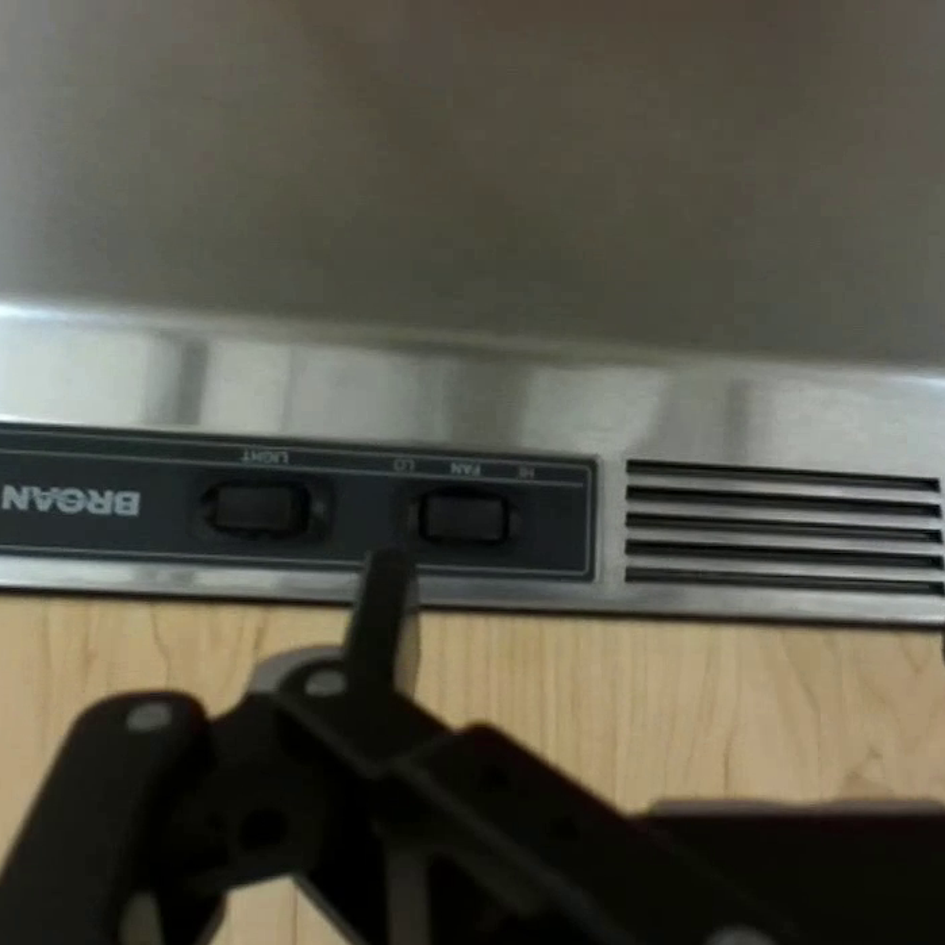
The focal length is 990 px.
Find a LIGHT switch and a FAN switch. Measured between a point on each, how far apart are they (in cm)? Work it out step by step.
LIGHT switch: pixel (258, 509), depth ≈ 22.5 cm
FAN switch: pixel (464, 515), depth ≈ 23.0 cm
Gap across the image ≈ 4.7 cm
Depth gap = 23.0 - 22.5 = 0.5 cm
Distance = √(gap across the image² + depth gap²) = √(4.7² + 0.5²) = 4.7 cm
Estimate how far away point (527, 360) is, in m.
0.24
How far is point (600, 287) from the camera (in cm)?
22.4
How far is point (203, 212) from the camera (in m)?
0.20
